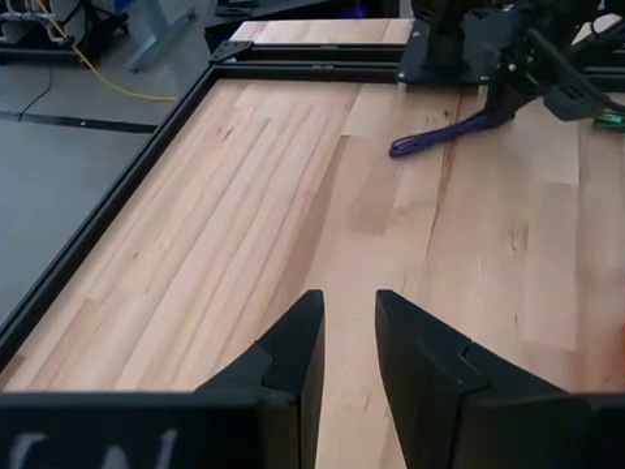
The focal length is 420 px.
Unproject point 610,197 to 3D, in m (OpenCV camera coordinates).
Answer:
(0.304, -0.038, 0.427)

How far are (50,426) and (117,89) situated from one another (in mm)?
2951

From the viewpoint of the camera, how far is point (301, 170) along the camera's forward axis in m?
0.535

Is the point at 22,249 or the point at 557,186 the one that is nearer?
the point at 557,186

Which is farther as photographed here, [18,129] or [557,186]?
[18,129]

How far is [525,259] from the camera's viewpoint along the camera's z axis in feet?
1.316

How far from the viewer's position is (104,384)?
40.1 cm

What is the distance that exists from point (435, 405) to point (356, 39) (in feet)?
2.324

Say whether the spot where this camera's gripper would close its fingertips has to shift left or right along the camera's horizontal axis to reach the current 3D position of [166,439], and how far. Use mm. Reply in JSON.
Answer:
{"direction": "left", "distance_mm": 23}

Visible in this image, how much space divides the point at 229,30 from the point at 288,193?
35.68 inches

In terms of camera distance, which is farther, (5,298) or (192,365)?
(5,298)

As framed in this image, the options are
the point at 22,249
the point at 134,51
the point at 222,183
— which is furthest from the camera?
the point at 134,51

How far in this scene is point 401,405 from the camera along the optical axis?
0.084 metres

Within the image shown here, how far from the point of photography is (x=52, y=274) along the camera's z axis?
1.570ft

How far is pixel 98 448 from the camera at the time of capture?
0.036 metres

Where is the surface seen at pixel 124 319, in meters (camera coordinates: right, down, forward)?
(-0.199, 0.090, 0.443)

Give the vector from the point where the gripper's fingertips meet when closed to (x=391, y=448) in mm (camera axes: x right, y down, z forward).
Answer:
(51, 146, 214)

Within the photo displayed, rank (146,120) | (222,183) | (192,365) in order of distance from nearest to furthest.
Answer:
1. (192,365)
2. (222,183)
3. (146,120)

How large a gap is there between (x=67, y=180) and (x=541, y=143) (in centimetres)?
221.6

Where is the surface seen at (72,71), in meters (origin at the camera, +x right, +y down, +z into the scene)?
(-1.622, -1.104, 2.834)

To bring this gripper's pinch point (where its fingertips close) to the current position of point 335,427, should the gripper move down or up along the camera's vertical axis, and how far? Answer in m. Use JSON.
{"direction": "down", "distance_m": 0.137}

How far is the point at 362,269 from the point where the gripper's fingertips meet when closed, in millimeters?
321

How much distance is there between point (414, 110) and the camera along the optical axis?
1.859 ft

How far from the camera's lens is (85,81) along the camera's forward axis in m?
2.716

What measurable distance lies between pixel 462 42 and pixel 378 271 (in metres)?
0.337

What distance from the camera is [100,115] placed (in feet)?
7.998

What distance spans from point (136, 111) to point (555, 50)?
2397 millimetres
